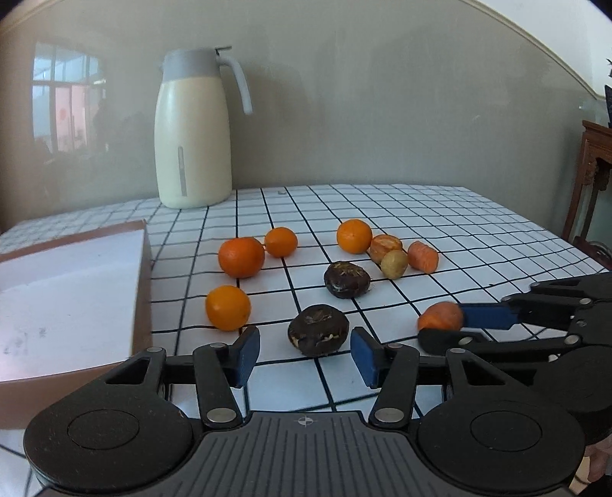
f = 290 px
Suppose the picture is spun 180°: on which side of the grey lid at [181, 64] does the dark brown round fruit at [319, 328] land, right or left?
left
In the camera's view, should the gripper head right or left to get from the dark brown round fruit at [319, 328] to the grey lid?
left
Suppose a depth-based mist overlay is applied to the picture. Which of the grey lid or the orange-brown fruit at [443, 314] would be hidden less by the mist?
the orange-brown fruit
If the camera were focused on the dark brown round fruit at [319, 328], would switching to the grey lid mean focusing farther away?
yes
